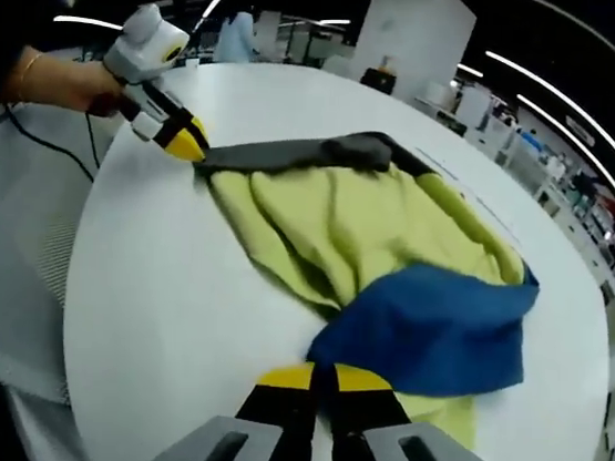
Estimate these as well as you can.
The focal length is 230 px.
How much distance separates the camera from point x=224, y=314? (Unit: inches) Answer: Roughly 5.3 inches
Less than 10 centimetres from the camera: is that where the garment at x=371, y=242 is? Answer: No
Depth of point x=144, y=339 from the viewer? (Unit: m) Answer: Roughly 0.110 metres
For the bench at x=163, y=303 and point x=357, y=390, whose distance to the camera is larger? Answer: The bench at x=163, y=303
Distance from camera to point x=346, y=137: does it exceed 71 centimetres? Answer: No
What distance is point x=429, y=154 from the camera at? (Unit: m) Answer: Roughly 0.433 metres
